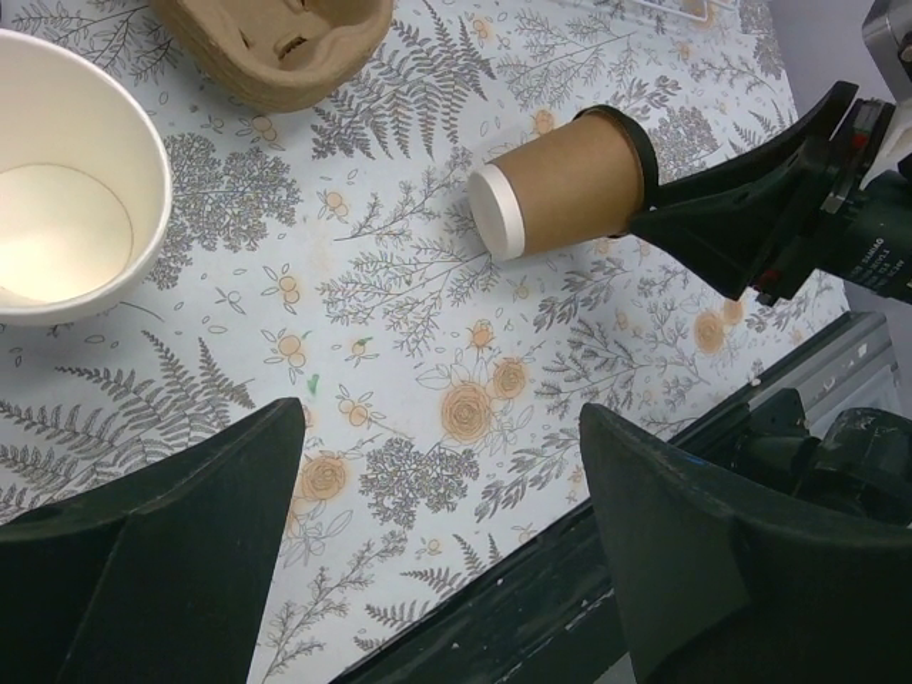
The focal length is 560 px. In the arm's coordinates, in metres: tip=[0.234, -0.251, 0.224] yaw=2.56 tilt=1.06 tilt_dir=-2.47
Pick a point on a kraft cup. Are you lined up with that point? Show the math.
Kraft cup: at (83, 157)
Spot straight below the gripper: (273, 406)
Gap right in the picture ≈ -0.097 m
Gap up in the picture ≈ 0.104 m
Picture right, in the arm's axes = (cos(yaw), sin(yaw)) = (cos(2.56), sin(2.56)) = (-0.836, 0.549)
Picture up, in the arm's axes = (-sin(yaw), cos(yaw)) = (-0.549, -0.836)
Move = gap right × picture right + gap up × picture up = -0.097 × (-0.836, 0.549) + 0.104 × (-0.549, -0.836) = (0.024, -0.140) m
Goal = tip + move = (0.234, -0.251) + (0.024, -0.140) = (0.258, -0.391) m
Length of the move = √(0.024² + (-0.140)²) = 0.142 m
Lined up (within 0.02 m)? 0.142 ≥ 0.02, so no
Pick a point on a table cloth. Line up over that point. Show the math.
Table cloth: at (324, 274)
Spot straight below the gripper: (273, 406)
Gap right in the picture ≈ 0.027 m
Gap up in the picture ≈ 0.081 m
Picture right, in the arm's axes = (cos(yaw), sin(yaw)) = (cos(2.56), sin(2.56)) = (-0.836, 0.549)
Picture up, in the arm's axes = (-sin(yaw), cos(yaw)) = (-0.549, -0.836)
Move = gap right × picture right + gap up × picture up = 0.027 × (-0.836, 0.549) + 0.081 × (-0.549, -0.836) = (-0.067, -0.053) m
Goal = tip + move = (0.234, -0.251) + (-0.067, -0.053) = (0.167, -0.304) m
Length of the move = √((-0.067)² + (-0.053)²) = 0.085 m
Lined up to begin with (within 0.02 m)? 0.085 ≥ 0.02, so no
